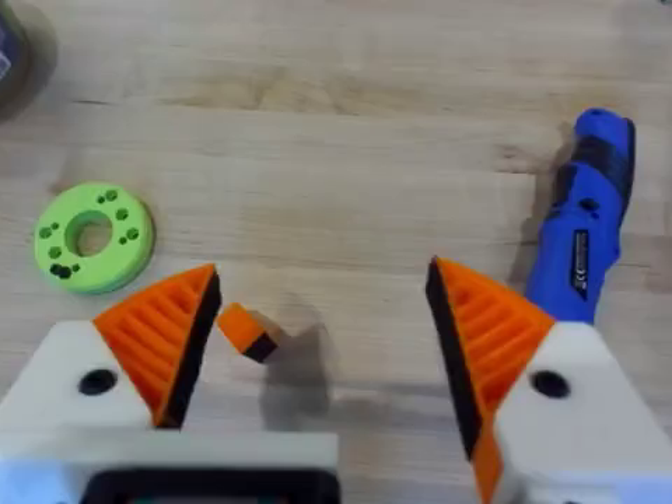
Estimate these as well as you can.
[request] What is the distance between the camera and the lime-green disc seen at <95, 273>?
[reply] Approx. 38.7 centimetres
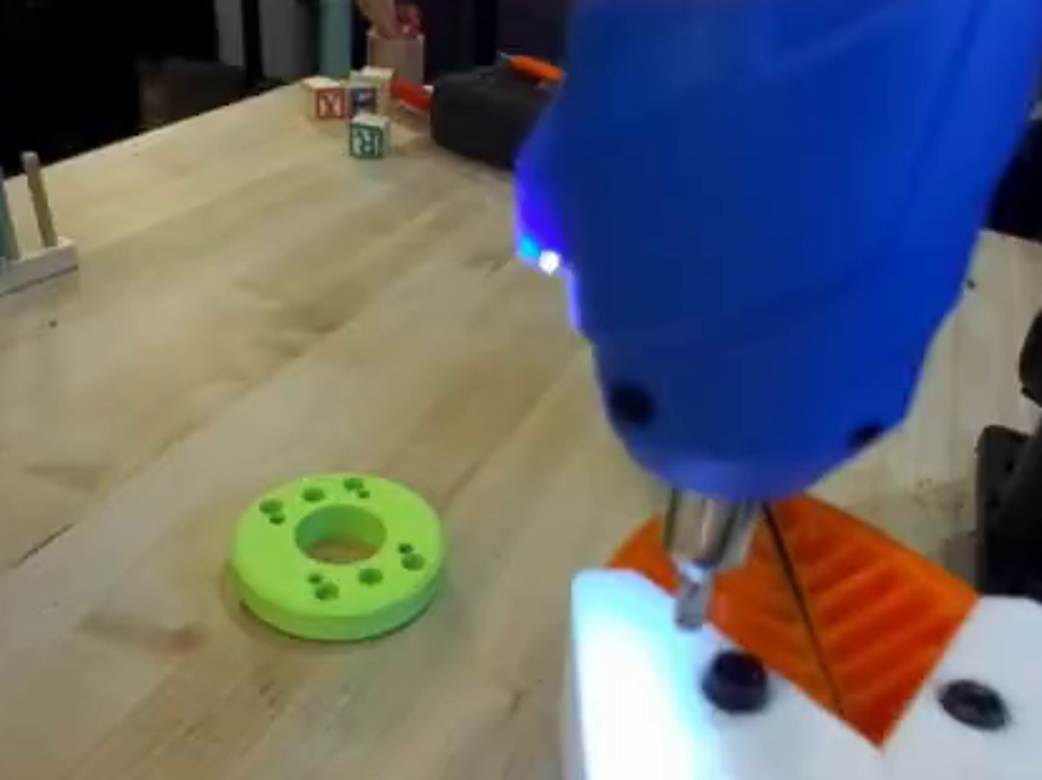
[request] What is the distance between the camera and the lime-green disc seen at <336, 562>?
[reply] Approx. 39.6 centimetres
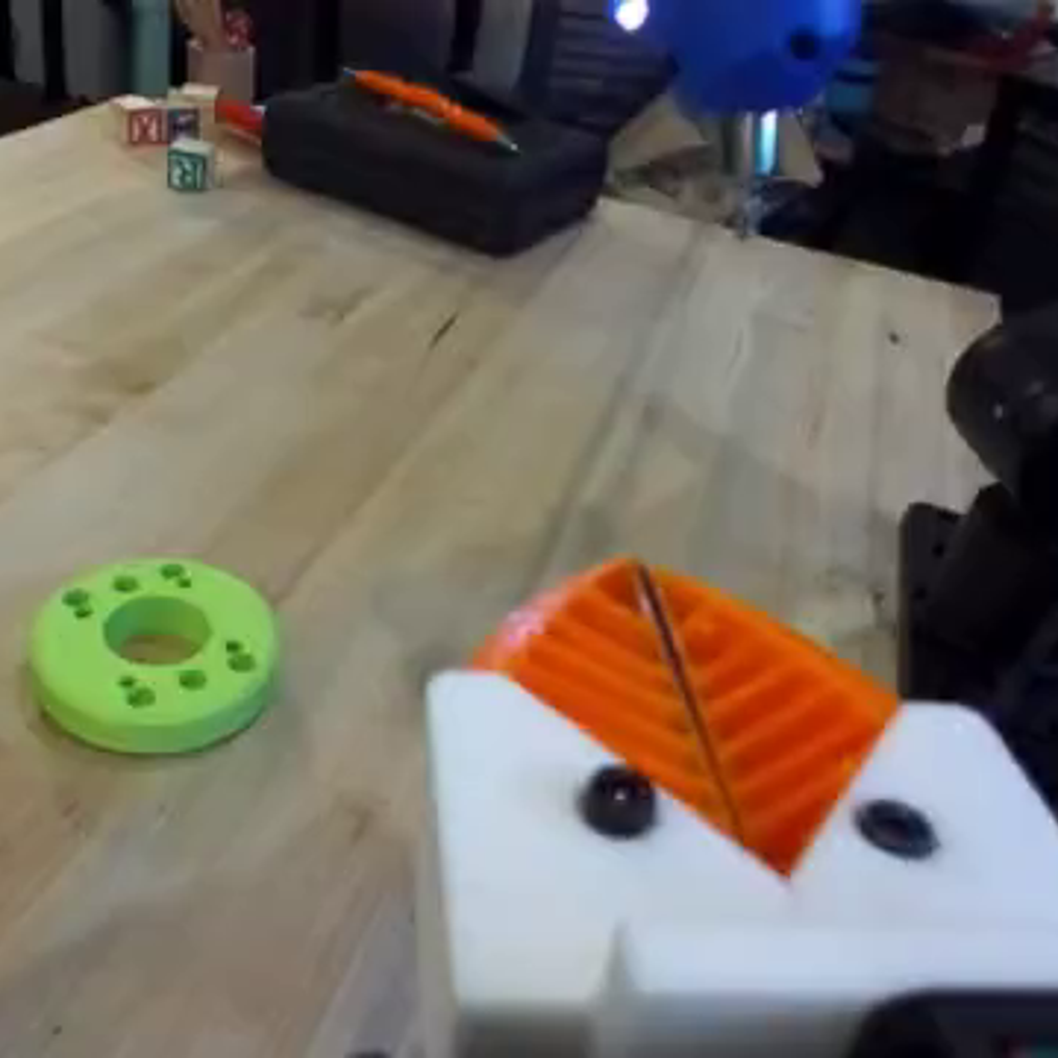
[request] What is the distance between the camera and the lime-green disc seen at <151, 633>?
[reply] Approx. 40.7 centimetres
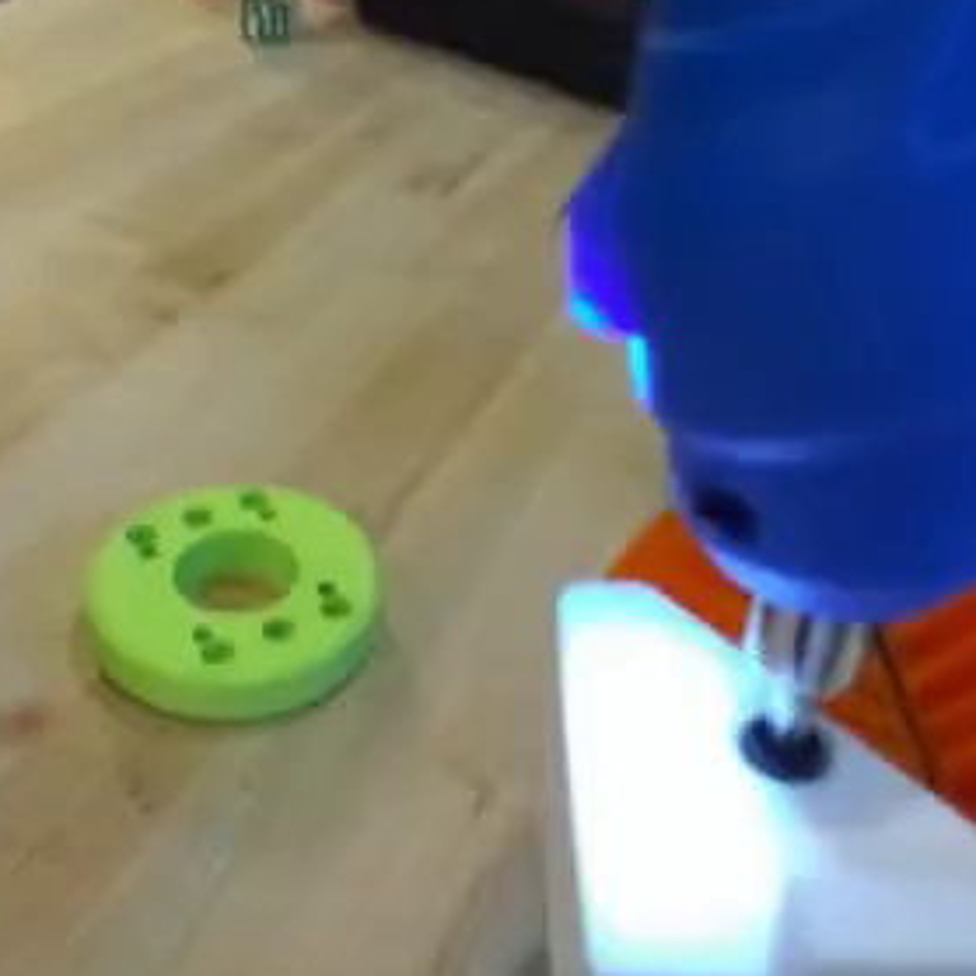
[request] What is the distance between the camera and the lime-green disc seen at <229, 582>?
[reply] Approx. 40.9 centimetres
